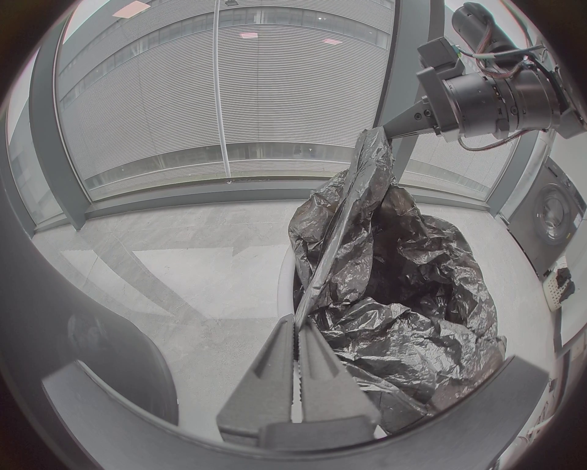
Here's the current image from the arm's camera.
Query: how far between the point at column 239, row 236 and the point at column 196, row 259
(in millimetres)
Result: 133 mm.
Query: I'm trying to figure out if the point at column 239, row 236 or the point at column 312, row 156 is closer to the camera. Which?
Result: The point at column 239, row 236.
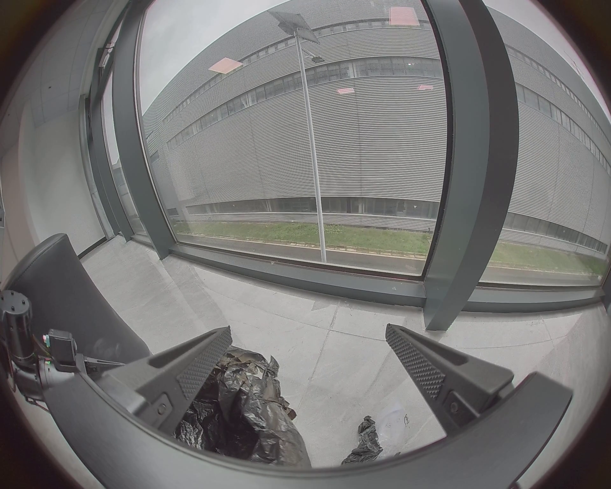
Query: how far between the point at column 259, row 339 and the point at column 246, row 148
(in millimetres)
Result: 590 mm.
